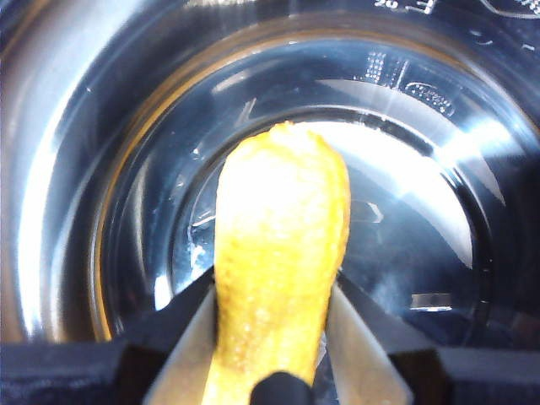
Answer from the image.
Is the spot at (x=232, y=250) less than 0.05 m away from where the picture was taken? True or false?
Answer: False.
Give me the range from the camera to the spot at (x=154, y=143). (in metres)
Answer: 0.151 m.
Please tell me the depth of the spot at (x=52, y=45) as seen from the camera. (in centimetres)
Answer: 10.4 cm.
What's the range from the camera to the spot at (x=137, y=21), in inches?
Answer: 4.5 in.
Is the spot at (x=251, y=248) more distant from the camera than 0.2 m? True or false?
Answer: False.
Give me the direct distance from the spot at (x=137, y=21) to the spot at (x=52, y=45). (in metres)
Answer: 0.025 m.
